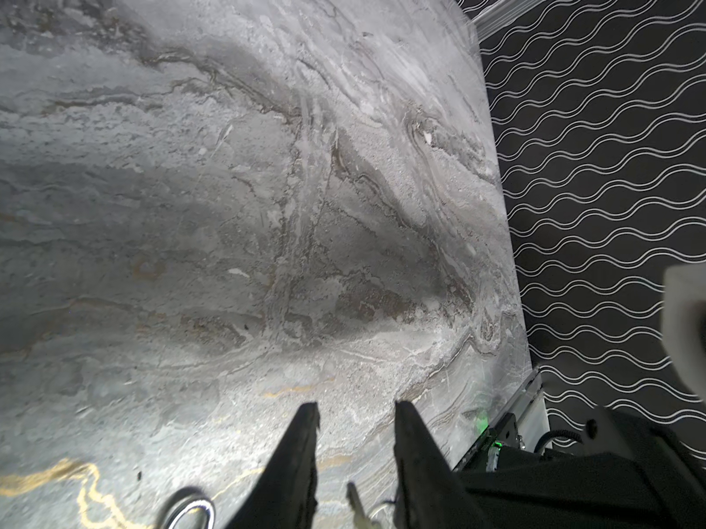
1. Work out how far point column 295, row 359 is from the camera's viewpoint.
228mm.
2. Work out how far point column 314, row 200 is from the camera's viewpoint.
256mm.
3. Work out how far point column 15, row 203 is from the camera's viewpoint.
135mm.
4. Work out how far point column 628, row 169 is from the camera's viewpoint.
508mm.
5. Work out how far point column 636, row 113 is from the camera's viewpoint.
495mm.
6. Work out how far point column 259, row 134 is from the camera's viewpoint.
225mm.
